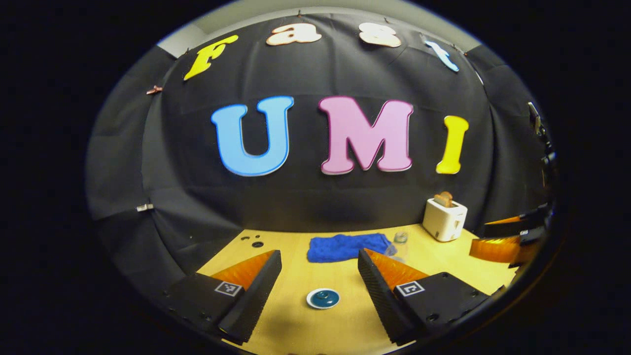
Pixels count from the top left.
[INFO] the spot at pixel 227,118 distance from lens: 0.483m.
[INFO] distance camera to the spot at pixel 297,84: 0.454m.
[INFO] the spot at pixel 227,118 distance from the spot at pixel 382,170: 0.638m.
[INFO] the spot at pixel 382,170 depth from viewpoint: 0.555m.
[INFO] the spot at pixel 318,169 depth: 0.568m.
[INFO] distance camera to the spot at pixel 321,98: 0.471m.
